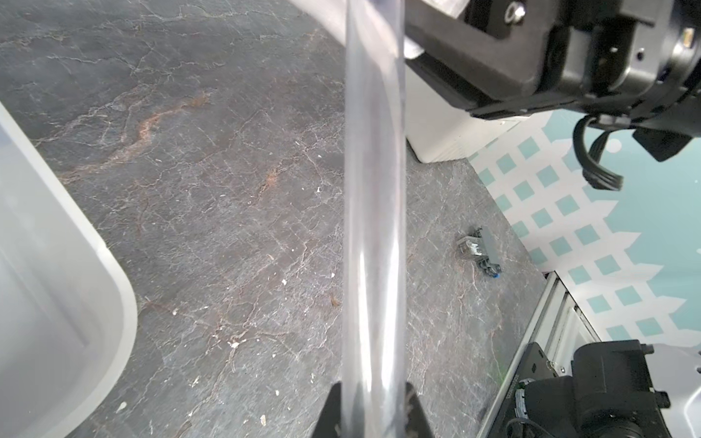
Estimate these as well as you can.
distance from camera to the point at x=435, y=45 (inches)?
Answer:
4.9
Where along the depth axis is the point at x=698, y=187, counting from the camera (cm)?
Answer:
45.1
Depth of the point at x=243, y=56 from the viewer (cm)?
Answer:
39.7
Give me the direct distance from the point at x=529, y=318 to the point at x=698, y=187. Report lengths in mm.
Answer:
300
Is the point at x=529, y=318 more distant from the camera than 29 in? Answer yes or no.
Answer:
No.
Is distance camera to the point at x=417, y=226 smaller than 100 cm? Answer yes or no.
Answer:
Yes.
